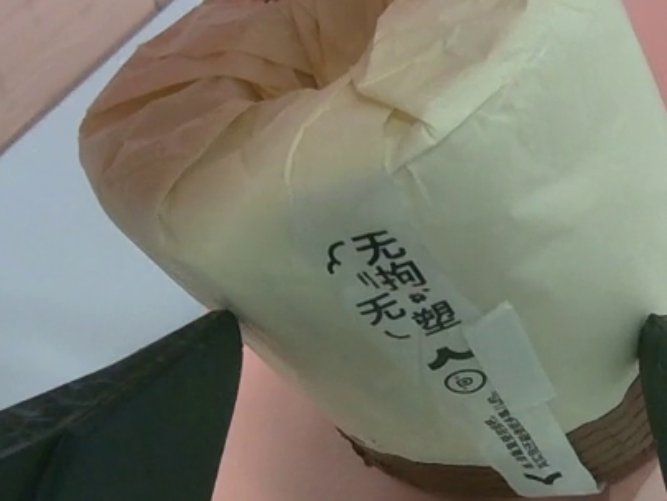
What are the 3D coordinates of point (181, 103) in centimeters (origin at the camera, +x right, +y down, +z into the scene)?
(-2.6, -2.6, 13.1)

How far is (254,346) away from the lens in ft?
0.50

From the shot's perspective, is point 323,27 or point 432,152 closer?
point 432,152

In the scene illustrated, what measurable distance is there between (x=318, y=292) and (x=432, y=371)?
0.093 ft

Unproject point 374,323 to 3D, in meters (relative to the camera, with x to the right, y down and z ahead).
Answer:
(0.008, 0.013, 0.128)

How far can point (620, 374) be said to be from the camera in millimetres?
143

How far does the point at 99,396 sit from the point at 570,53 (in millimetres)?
85

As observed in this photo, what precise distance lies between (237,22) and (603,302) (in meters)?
0.09

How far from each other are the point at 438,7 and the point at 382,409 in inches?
3.16

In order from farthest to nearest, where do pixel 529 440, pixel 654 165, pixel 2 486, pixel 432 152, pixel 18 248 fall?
pixel 18 248 > pixel 529 440 > pixel 654 165 > pixel 432 152 > pixel 2 486

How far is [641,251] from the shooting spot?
12.9 cm

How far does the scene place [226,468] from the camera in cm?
24.2

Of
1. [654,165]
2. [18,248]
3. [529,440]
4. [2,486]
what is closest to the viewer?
[2,486]

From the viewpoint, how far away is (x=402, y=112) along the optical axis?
10.5 centimetres

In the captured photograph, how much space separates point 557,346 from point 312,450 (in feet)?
0.37

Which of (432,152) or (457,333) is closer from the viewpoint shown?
(432,152)

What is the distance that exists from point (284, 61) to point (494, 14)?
0.04 m

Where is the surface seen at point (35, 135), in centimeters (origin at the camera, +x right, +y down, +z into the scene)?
(-18.4, -7.2, 48.4)

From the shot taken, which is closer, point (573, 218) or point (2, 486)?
point (2, 486)

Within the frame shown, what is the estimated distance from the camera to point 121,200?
133 mm

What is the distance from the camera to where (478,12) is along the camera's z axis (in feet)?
0.36

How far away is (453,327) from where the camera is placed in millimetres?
126

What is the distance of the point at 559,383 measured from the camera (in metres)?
0.14
